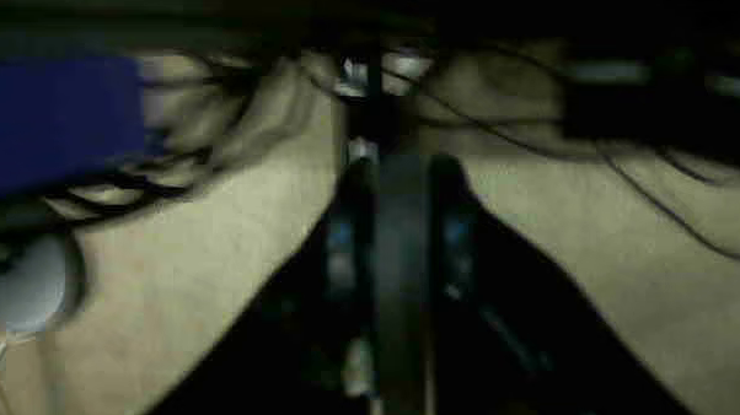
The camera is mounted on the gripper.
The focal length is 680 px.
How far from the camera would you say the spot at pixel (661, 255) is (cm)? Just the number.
33.5
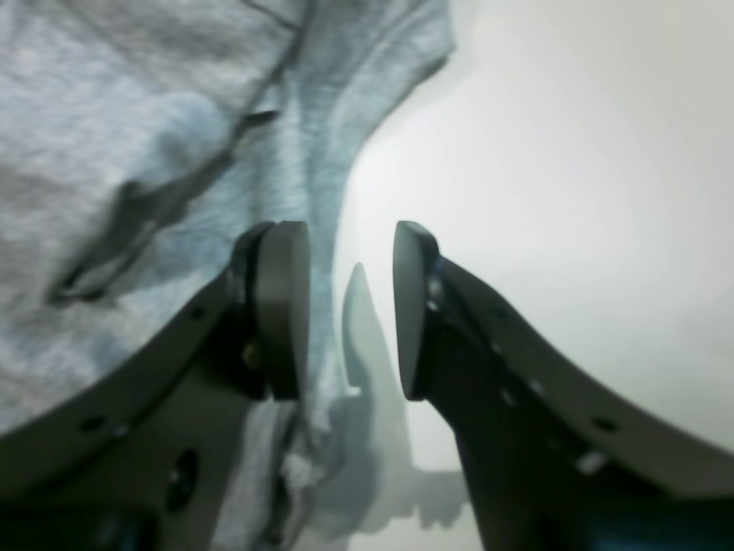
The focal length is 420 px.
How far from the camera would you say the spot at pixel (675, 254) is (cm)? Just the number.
17.5
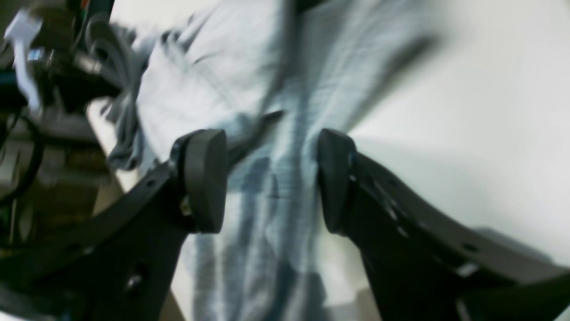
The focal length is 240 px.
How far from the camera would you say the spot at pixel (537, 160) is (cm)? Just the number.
6.7
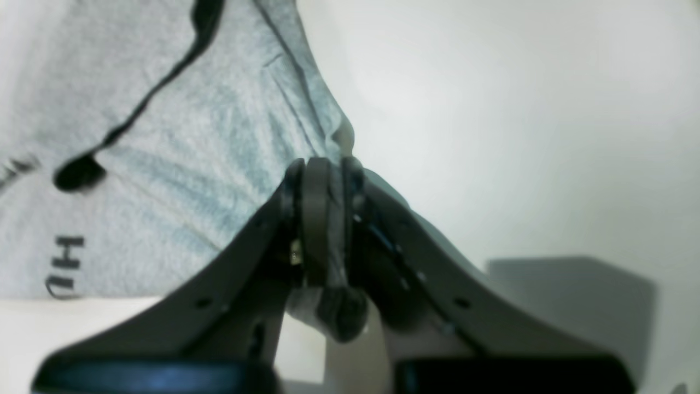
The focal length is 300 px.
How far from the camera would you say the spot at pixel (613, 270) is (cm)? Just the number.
9.0
